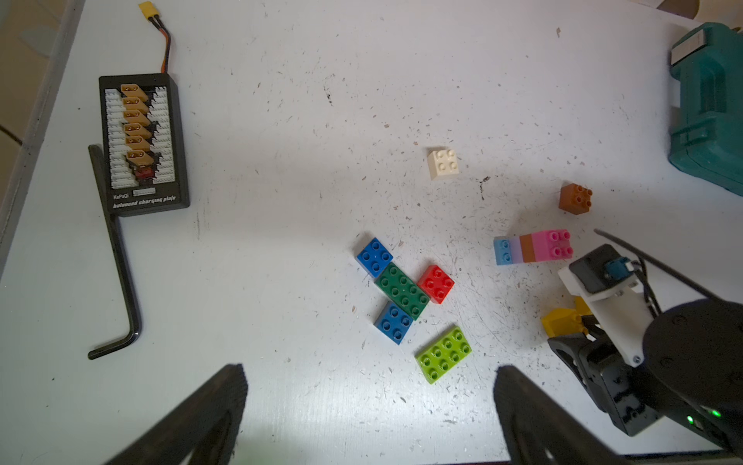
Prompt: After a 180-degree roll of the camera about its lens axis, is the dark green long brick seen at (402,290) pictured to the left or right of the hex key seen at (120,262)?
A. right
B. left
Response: B

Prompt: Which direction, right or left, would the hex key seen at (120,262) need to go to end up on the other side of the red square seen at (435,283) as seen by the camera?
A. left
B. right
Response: B

